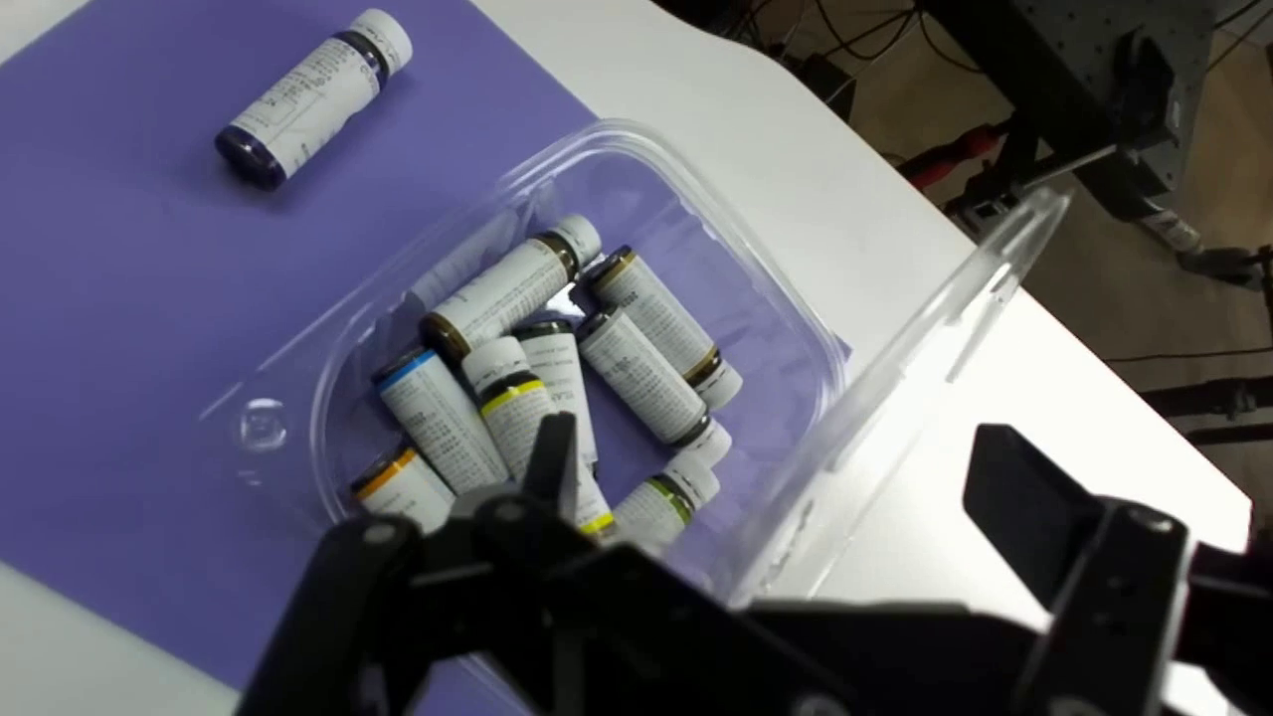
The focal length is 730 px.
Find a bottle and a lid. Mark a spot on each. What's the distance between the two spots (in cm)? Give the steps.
Bottle: pixel (289, 122), depth ≈ 24.7 cm
Lid: pixel (497, 359), depth ≈ 25.5 cm
Difference in the image plane ≈ 10.5 cm
Depth difference = 25.5 − 24.7 = 0.8 cm
Straight-line distance = √(difference in the image plane² + depth difference²) = √(10.5² + 0.8²) = 10.5 cm
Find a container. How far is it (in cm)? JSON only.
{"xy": [298, 434], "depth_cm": 25.2}
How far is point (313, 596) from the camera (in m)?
0.094
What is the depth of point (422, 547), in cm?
10.9
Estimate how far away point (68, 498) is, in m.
0.221
